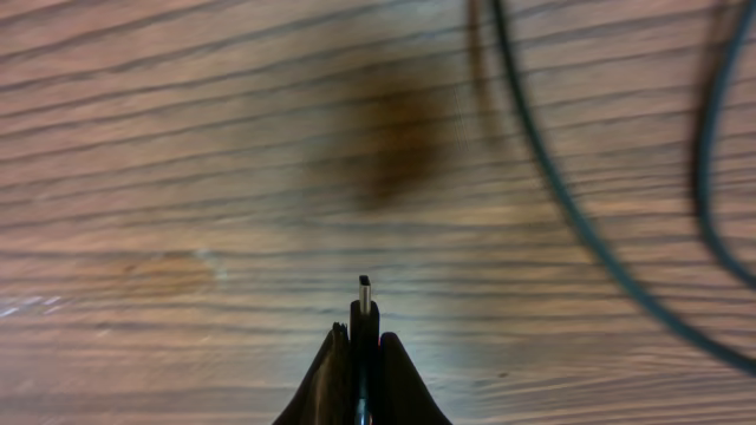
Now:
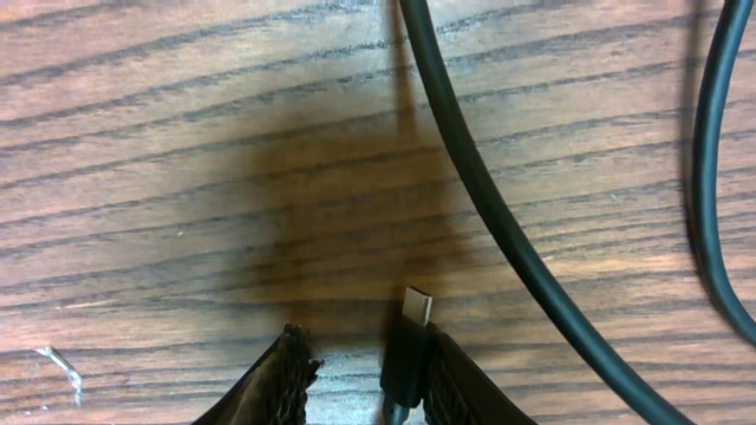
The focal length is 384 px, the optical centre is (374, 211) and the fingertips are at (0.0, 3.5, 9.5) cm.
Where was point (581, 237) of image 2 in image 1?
[606, 184]
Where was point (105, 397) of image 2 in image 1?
[242, 286]
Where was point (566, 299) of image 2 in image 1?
[588, 232]
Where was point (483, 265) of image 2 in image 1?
[530, 202]
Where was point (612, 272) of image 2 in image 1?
[625, 211]
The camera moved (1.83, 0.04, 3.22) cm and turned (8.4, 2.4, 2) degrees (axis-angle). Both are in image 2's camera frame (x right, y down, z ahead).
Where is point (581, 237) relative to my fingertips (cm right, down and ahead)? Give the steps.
Same point in image 1: (606, 184)
Lens distortion: small
Corrected for the turn = (606, 184) rotated by (-8.4, -2.4, -2) degrees = (584, 233)
Parallax in y = 233 - 237 = -4 px, too small to triangulate
Estimated depth ≈ 9.4 cm
Right of the camera = (x - centre x) × depth / focal length = (581 - 374) × 9.4 / 384 = 5.1 cm
Down from the camera = (y - centre y) × depth / focal length = (237 - 211) × 9.4 / 384 = 0.6 cm
From the fingertips = (right, down, depth) - fingertips = (5.1, 0.6, 9.4) - (0.0, 3.5, 9.5) = (5.1, -2.9, -0.1) cm
Between the fingers? no
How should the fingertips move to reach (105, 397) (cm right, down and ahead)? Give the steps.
Same point in image 1: (242, 286)
Lens distortion: small
Corrected for the turn = (242, 286) rotated by (-8.4, -2.4, -2) degrees = (222, 354)
Parallax in x = 222 - 105 = 117 px
Pixels from centre = 222 - 374 = -152 px
Depth = (focal length × move right - pixels from centre × move ahead) / parallax = (384 × 1.83 - (-152) × 3.22) / 117 = (702.72 - (-489.44)) / 117 = 1192.16 / 117 = 10.2 cm
Right of the camera = (x - centre x) × depth / focal length = (105 - 374) × 10.2 / 384 = -7.1 cm
Down from the camera = (y - centre y) × depth / focal length = (397 - 211) × 10.2 / 384 = 4.9 cm
From the fingertips = (right, down, depth) - fingertips = (-7.1, 4.9, 10.2) - (0.0, 3.5, 9.5) = (-7.1, 1.4, 0.7) cm
Between the fingers? no
